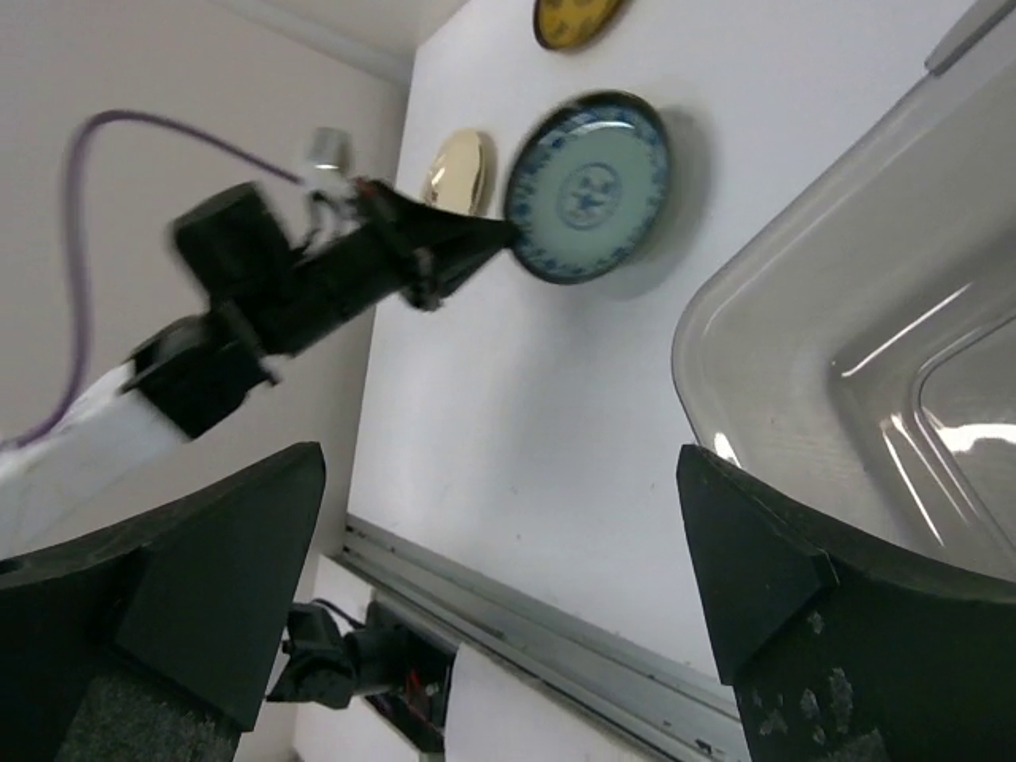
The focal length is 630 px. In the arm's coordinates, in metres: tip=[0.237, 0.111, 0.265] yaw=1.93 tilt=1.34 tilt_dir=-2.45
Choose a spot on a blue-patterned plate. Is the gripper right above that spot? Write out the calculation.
Blue-patterned plate: pixel (588, 191)
Spot straight below the gripper: (949, 512)
Error right in the image ~ -0.183 m
Error up in the image ~ 0.250 m
Image right, in the arm's axes = (cos(yaw), sin(yaw)) = (cos(1.93), sin(1.93)) = (-0.352, 0.936)
Image up, in the arm's axes = (-sin(yaw), cos(yaw)) = (-0.936, -0.352)
Move = error right * image right + error up * image up = -0.183 * (-0.352, 0.936) + 0.250 * (-0.936, -0.352) = (-0.170, -0.259) m
Goal = tip + move = (0.237, 0.111) + (-0.170, -0.259) = (0.067, -0.148) m
Length of the move = sqrt((-0.170)**2 + (-0.259)**2) = 0.310 m
Lined up (within 0.02 m)? 0.310 >= 0.02, so no
